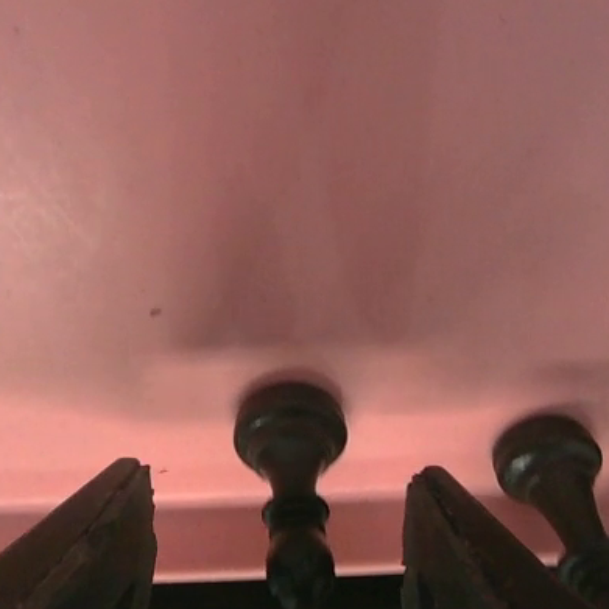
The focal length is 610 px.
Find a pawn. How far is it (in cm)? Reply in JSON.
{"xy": [290, 432], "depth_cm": 10.0}
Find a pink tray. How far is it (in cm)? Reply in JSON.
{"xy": [117, 165], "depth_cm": 8.2}
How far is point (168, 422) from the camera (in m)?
0.11
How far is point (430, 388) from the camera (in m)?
0.11
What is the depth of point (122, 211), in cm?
8.6
